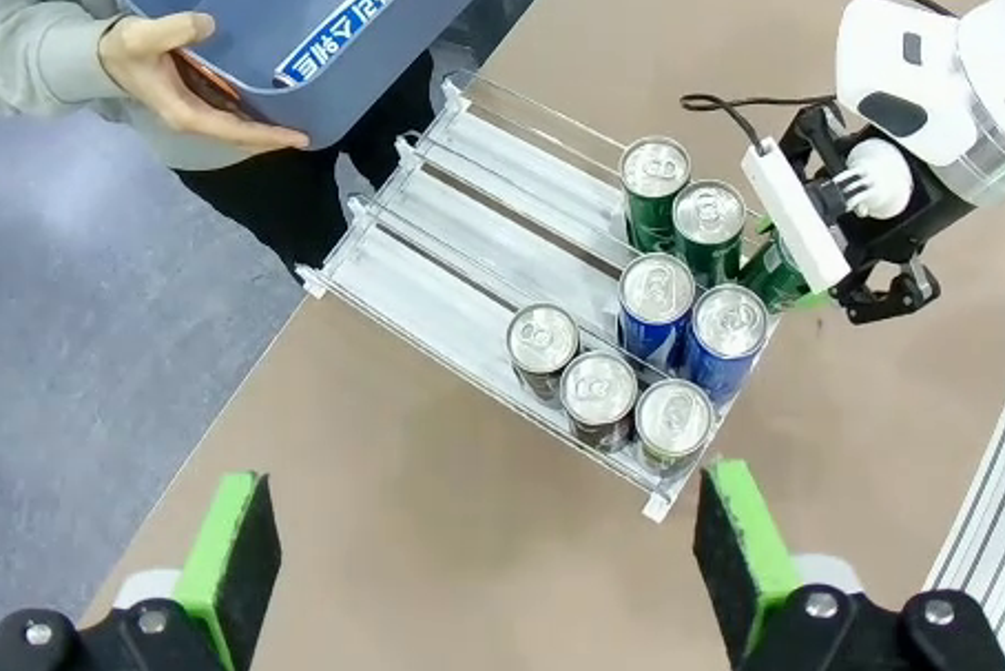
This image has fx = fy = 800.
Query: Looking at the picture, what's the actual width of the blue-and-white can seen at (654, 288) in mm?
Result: 45
